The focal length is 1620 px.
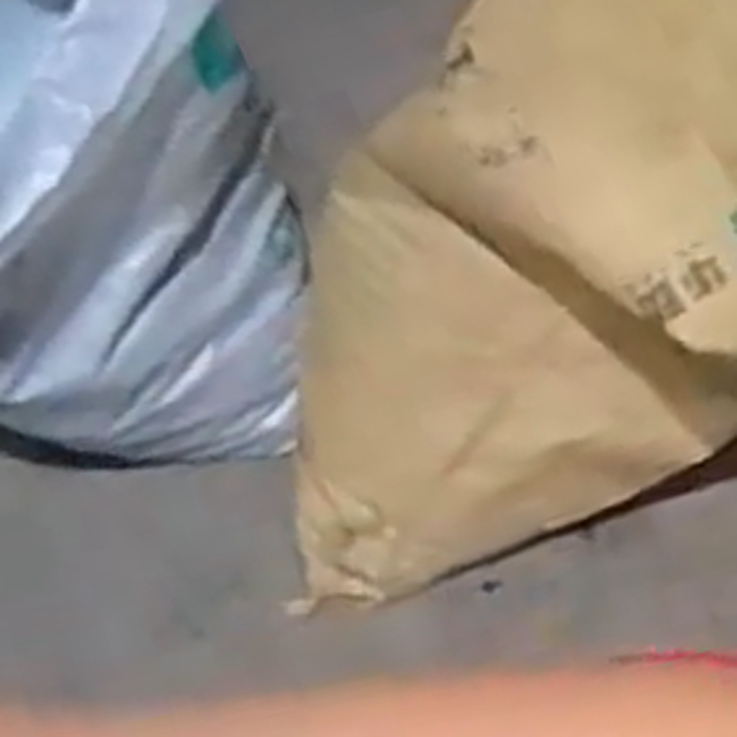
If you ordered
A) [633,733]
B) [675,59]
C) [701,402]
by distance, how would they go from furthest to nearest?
[701,402] → [675,59] → [633,733]

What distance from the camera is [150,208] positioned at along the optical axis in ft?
4.013

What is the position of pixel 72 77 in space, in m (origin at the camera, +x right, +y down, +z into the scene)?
(-0.195, -0.192, 1.074)

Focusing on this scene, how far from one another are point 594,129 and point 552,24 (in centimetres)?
8.0

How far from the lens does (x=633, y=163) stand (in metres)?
1.159

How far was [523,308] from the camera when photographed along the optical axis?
49.75 inches

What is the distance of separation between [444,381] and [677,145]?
0.985ft

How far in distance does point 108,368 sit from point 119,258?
0.088 m

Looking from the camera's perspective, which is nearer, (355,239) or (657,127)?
(657,127)

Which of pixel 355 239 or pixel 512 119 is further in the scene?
pixel 355 239

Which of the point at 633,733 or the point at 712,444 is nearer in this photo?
the point at 633,733

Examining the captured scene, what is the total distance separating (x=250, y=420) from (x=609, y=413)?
32.9 cm

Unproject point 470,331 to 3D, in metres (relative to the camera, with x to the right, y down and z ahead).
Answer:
(0.082, -0.029, 1.301)

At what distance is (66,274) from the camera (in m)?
1.239

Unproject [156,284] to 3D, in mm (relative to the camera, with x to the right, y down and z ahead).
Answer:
(-164, -65, 1259)

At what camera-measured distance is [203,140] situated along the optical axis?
1.250 meters

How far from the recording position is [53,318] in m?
1.247

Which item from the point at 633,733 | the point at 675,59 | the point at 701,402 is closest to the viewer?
the point at 633,733

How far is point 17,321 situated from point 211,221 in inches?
6.90

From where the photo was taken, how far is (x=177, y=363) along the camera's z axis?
51.50 inches

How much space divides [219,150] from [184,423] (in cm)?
23.8

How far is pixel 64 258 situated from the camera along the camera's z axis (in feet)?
4.057

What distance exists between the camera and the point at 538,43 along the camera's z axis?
1.166 meters
